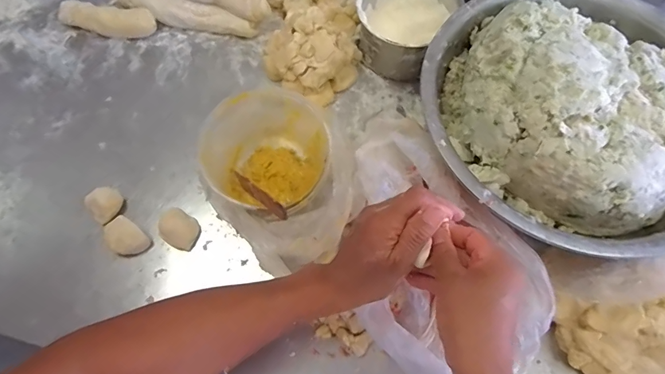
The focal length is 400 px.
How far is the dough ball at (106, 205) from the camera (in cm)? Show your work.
Edges: (91, 214), (120, 192)
Actual size ~ 4.9 cm
Apparent size = sqrt((120 - 91)**2 + (214 - 192)**2) = 36 px
Depth = focal length * actual size / apparent size = 400 * 4.9 / 36 = 54.4 cm
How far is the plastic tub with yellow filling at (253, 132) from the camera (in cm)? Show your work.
Edges: (197, 152), (331, 152)
Actual size ~ 18.0 cm
Apparent size = 331 - 197 = 134 px
Depth = focal length * actual size / apparent size = 400 * 18.0 / 134 = 53.7 cm
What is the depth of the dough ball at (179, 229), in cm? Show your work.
Edges: (159, 217), (196, 241)
Actual size ~ 5.9 cm
Apparent size = sqrt((196 - 159)**2 + (241 - 217)**2) = 44 px
Depth = focal length * actual size / apparent size = 400 * 5.9 / 44 = 53.6 cm
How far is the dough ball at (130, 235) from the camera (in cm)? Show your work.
Edges: (108, 222), (140, 253)
Actual size ~ 5.8 cm
Apparent size = sqrt((140 - 108)**2 + (253 - 222)**2) = 45 px
Depth = focal length * actual size / apparent size = 400 * 5.8 / 45 = 51.6 cm
